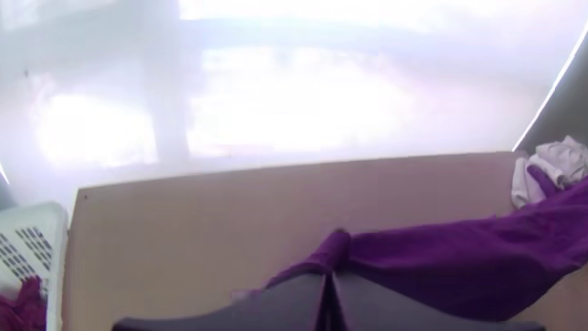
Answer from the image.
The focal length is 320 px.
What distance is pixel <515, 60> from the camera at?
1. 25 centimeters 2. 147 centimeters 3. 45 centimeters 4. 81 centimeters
4. 81 centimeters
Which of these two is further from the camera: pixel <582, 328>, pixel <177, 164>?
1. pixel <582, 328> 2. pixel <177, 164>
2. pixel <177, 164>
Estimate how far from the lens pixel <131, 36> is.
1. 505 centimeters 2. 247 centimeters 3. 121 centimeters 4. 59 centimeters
4. 59 centimeters
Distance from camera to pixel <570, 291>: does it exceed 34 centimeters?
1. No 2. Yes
2. Yes
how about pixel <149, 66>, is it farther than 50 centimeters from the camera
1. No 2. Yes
2. Yes
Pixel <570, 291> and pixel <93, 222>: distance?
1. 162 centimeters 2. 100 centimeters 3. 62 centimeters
2. 100 centimeters
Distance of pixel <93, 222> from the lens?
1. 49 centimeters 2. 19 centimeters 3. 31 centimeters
1. 49 centimeters
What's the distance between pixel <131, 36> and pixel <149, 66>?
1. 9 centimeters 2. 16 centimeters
1. 9 centimeters
